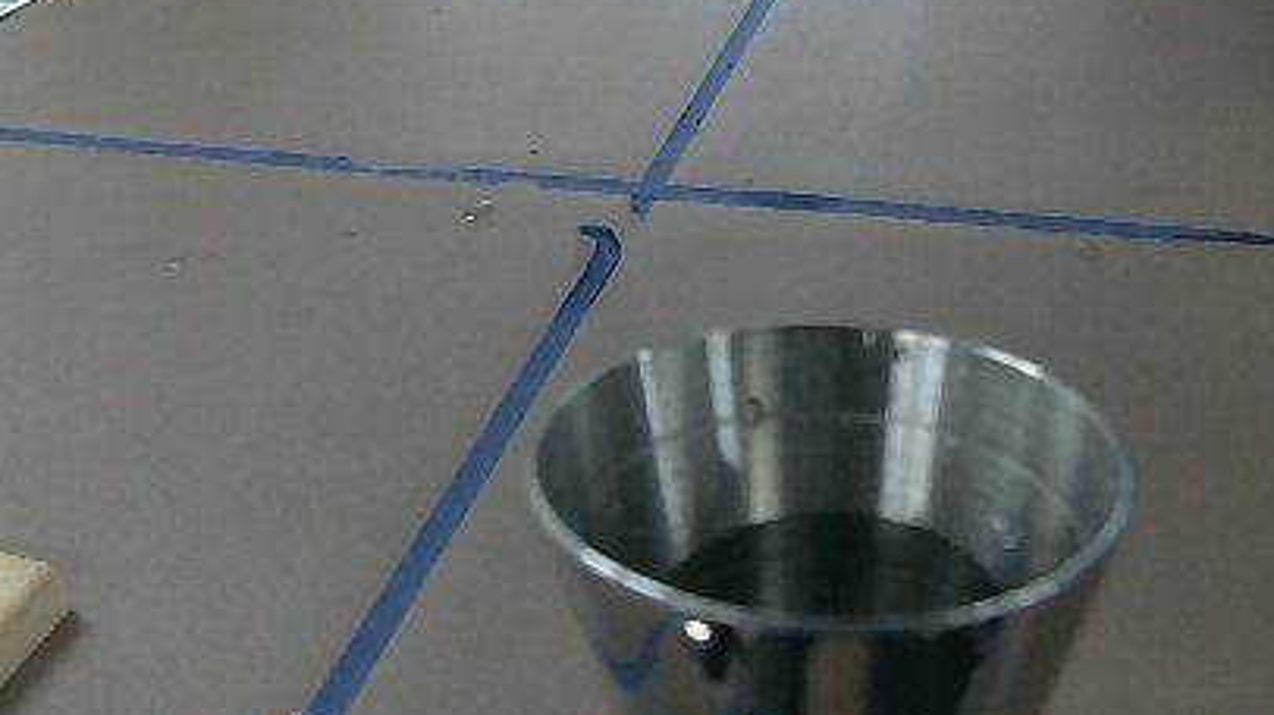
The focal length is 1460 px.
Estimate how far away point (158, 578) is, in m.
0.41
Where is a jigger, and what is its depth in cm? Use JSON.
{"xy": [839, 534], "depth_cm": 18.5}
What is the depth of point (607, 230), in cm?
54.7
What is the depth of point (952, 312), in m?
0.49
